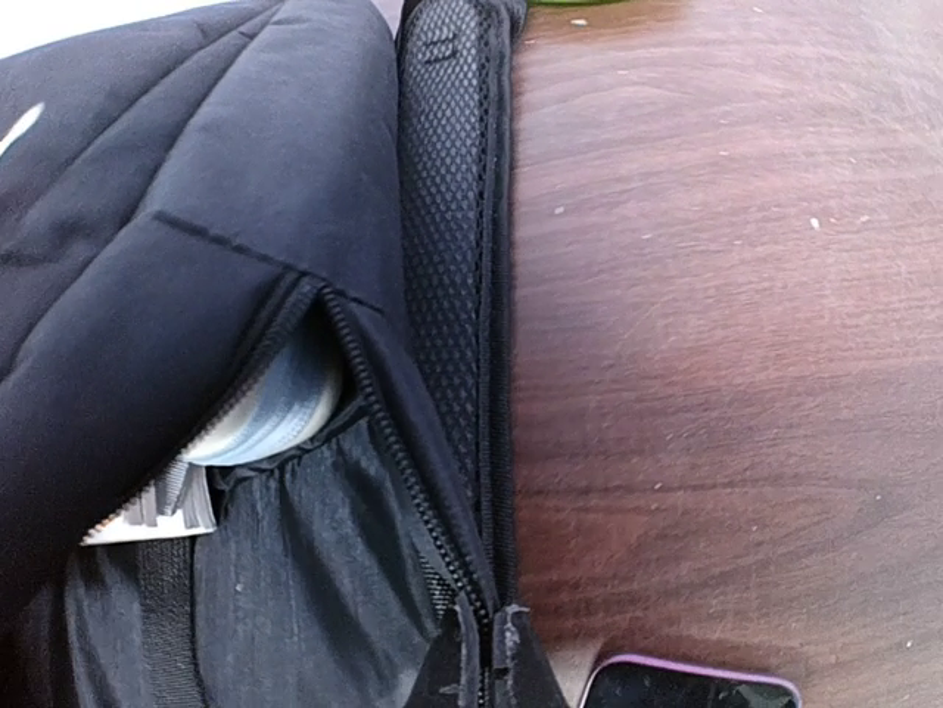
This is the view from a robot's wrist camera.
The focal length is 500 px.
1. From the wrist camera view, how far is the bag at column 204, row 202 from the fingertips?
~12.0 cm.
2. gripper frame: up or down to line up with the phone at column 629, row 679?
Down.
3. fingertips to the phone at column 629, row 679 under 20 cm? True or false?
True.
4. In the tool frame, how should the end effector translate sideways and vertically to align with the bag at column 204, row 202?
Left: 7.3 cm, up: 7.7 cm.
